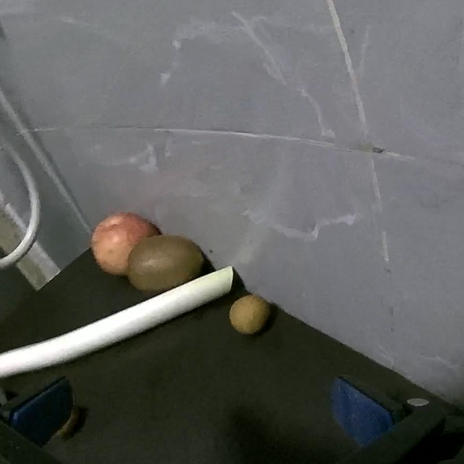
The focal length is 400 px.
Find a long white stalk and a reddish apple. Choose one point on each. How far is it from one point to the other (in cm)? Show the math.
Long white stalk: pixel (111, 326), depth: about 32.1 cm
Reddish apple: pixel (119, 240), depth: about 36.6 cm
Offset in the image plane: about 7.5 cm
Depth offset = 36.6 - 32.1 = 4.5 cm
Straight-line distance = sqrt(offset in the image plane^2 + depth offset^2) = sqrt(7.5^2 + 4.5^2) = 8.7 cm
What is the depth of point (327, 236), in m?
0.193
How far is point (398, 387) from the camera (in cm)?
21.2
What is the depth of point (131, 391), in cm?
29.1
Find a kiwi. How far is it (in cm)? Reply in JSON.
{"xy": [165, 262], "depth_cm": 32.4}
